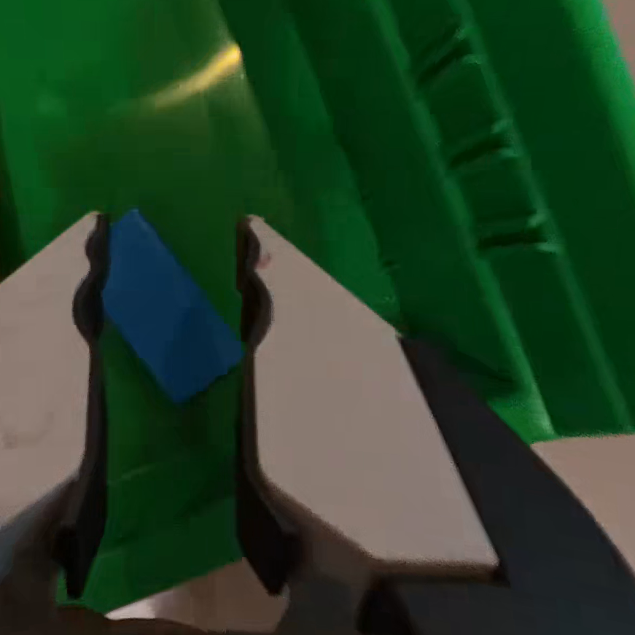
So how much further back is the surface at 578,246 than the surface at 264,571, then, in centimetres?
6
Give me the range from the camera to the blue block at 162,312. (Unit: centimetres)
18
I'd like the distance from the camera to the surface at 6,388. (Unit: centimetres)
8
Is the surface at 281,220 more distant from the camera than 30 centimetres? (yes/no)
No.
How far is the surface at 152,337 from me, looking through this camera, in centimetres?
18
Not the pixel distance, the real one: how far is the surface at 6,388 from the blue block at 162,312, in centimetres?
11
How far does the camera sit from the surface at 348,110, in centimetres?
20
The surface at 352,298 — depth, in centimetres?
11
